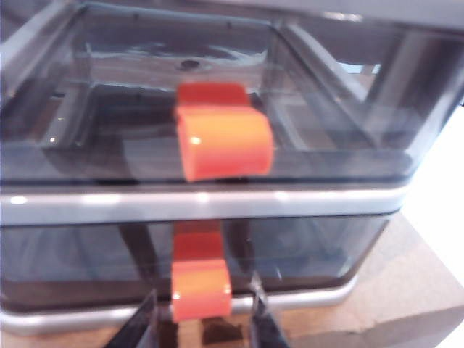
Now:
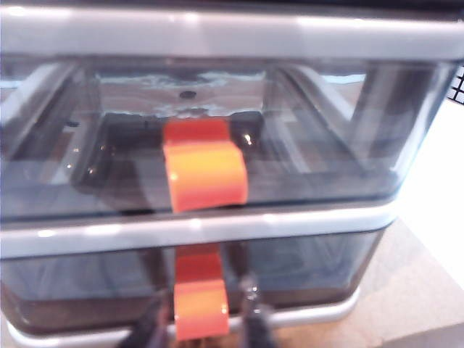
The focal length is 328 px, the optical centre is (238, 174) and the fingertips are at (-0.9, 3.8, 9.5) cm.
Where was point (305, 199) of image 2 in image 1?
[314, 177]
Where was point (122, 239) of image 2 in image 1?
[121, 210]
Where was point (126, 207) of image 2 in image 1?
[126, 176]
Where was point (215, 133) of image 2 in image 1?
[234, 97]
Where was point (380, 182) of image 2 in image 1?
[395, 164]
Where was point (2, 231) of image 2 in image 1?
out of view
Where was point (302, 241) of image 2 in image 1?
[301, 223]
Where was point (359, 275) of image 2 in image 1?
[361, 259]
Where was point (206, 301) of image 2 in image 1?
[207, 281]
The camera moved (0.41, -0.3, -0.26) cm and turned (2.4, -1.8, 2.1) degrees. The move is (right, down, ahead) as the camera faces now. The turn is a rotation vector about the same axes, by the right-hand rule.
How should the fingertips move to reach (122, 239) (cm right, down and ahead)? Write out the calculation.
Match in image 1: (121, 210)
Lens distortion: small, but the shift is too small to rely on once the turn is undone
Depth by eye ≈ 9.1 cm
Right of the camera = (x - centre x) * depth / focal length = (122 - 238) * 9.1 / 328 = -3.2 cm
Down from the camera = (y - centre y) * depth / focal length = (239 - 174) * 9.1 / 328 = 1.8 cm
Offset = (right, down, depth) - fingertips = (-3.2, 1.8, 9.1) - (-0.9, 3.8, 9.5) = (-2.3, -2.0, -0.4) cm
Would closing now pinch that exact spot? no
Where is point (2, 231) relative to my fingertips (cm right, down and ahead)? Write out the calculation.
Match in image 1: out of view, so can't triangulate
Depth by eye ≈ 8.4 cm
Right of the camera = (x - centre x) * depth / focal length = (2 - 238) * 8.4 / 328 = -6.0 cm
Down from the camera = (y - centre y) * depth / focal length = (231 - 174) * 8.4 / 328 = 1.5 cm
Offset = (right, down, depth) - fingertips = (-6.0, 1.5, 8.4) - (-0.9, 3.8, 9.5) = (-5.1, -2.3, -1.1) cm
Would closing now pinch that exact spot? no
